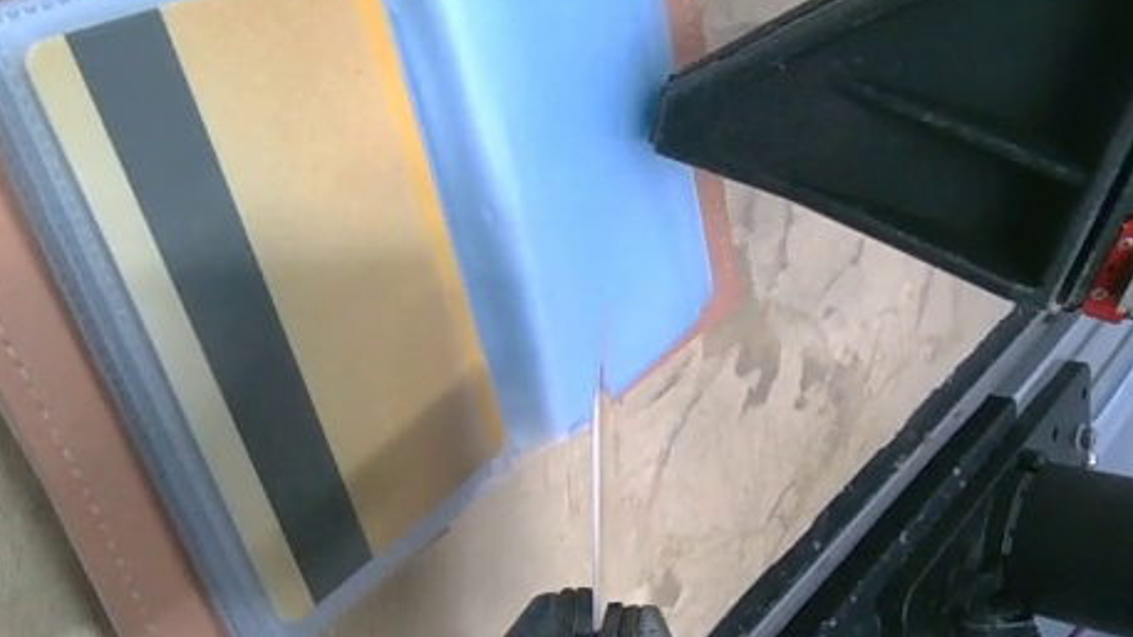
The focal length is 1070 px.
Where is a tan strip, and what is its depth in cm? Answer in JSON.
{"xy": [50, 68], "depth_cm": 12.2}
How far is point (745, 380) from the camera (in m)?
0.279
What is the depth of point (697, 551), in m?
0.277
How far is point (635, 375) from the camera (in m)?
0.229
